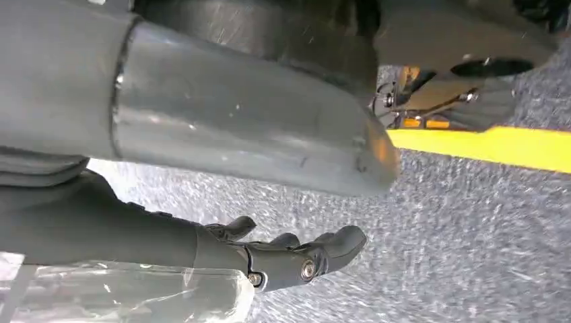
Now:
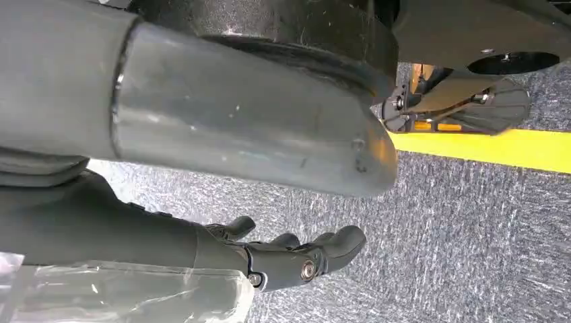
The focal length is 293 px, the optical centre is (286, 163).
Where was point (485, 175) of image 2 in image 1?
[471, 171]
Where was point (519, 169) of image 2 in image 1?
[503, 166]
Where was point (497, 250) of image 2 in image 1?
[481, 243]
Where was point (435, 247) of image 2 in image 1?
[422, 241]
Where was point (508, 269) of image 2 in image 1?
[491, 261]
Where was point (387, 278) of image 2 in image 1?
[376, 270]
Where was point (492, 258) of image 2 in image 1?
[476, 250]
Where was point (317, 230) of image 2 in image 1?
[309, 225]
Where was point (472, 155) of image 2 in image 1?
[459, 151]
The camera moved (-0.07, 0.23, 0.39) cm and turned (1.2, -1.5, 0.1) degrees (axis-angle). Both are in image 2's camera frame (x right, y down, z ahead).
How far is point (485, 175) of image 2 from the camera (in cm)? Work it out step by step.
Match in image 1: (471, 171)
Lens distortion: small
Without the rotation = (471, 171) rotated by (-1.2, 1.5, -0.1) degrees = (482, 177)
Disparity in x = 482 - 485 = -3 px, too small to triangulate
Depth: about 29.0 cm
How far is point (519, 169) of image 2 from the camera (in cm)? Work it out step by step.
Match in image 1: (503, 166)
Lens distortion: small
Without the rotation = (503, 166) rotated by (-1.2, 1.5, -0.1) degrees = (515, 172)
Disparity in x = 515 - 519 = -4 px, too small to triangulate
Depth: about 27.2 cm
